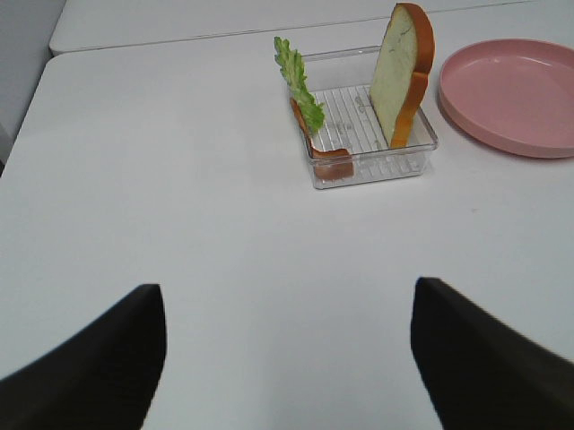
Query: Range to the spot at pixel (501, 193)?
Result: It's about 46.3 centimeters away.
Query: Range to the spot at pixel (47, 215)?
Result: It's about 46.8 centimeters away.
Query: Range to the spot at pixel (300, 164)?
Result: It's about 50.3 centimeters away.
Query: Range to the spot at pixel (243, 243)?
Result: It's about 43.5 centimeters away.
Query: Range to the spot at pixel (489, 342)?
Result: It's about 8.4 centimeters away.
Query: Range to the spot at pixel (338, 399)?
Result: It's about 33.7 centimeters away.
